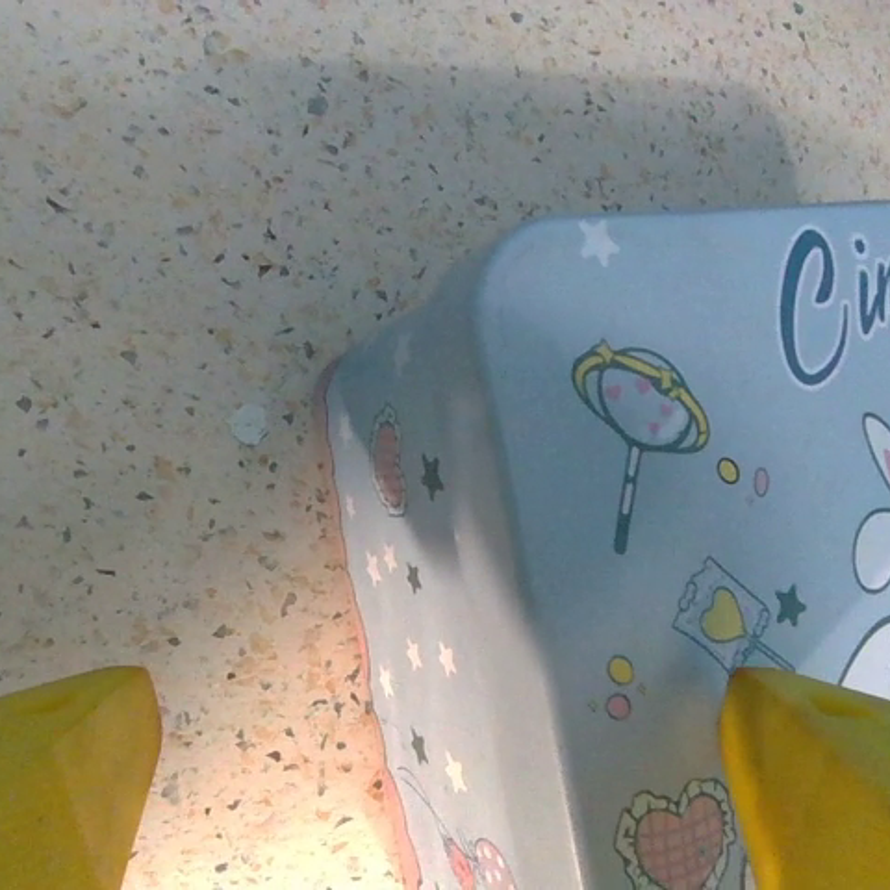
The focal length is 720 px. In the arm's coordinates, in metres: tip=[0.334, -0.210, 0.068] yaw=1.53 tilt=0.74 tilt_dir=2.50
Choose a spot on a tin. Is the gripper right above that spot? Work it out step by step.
Tin: at (705, 521)
Going straight down, the gripper lands at: (304, 644)
Offset right in the image ≈ 0.030 m
Offset up in the image ≈ 0.024 m
Image right, in the arm's axes = (cos(yaw), sin(yaw)) = (cos(1.53), sin(1.53)) = (0.041, 0.999)
Image up, in the arm's axes = (-sin(yaw), cos(yaw)) = (-0.999, 0.041)
Move = offset right · image right + offset up · image up = 0.030 · (0.041, 0.999) + 0.024 · (-0.999, 0.041) = (-0.023, 0.031) m
Goal = tip + move = (0.334, -0.210) + (-0.023, 0.031) = (0.311, -0.179) m
Distance to move = √((-0.023)² + 0.031²) = 0.039 m
Lined up (within 0.02 m)? 0.039 ≥ 0.02, so no
